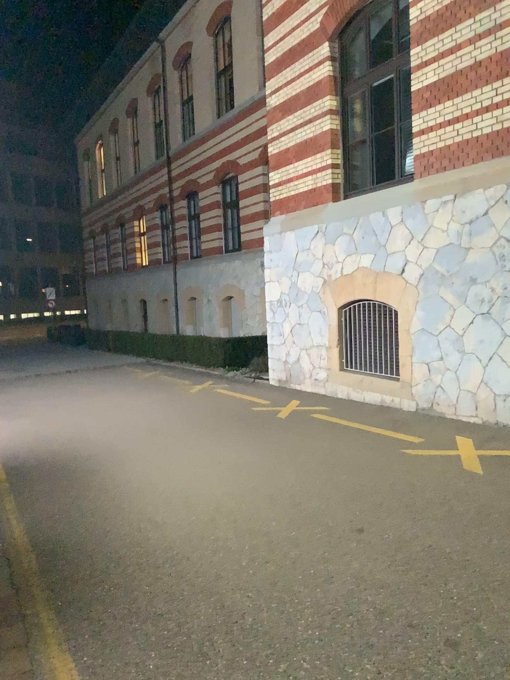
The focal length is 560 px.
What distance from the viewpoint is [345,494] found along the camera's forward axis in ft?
14.7

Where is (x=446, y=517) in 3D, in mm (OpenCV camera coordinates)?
(1324, 1276, 3885)

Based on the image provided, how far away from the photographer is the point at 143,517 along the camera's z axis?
4289mm

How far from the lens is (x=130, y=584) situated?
3.31 metres

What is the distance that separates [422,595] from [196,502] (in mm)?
2101

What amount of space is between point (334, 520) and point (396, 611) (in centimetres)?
119

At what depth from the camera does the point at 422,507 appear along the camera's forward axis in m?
4.10

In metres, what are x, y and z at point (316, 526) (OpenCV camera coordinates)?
(0.43, 1.35, 3.94)

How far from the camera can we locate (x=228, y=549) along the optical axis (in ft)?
12.0

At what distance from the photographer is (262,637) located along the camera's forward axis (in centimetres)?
270

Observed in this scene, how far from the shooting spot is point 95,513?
4.43m

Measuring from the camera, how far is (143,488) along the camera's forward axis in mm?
4930

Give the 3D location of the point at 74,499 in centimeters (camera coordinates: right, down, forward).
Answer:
(-150, 140, 472)

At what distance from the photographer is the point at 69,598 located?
3.22 m
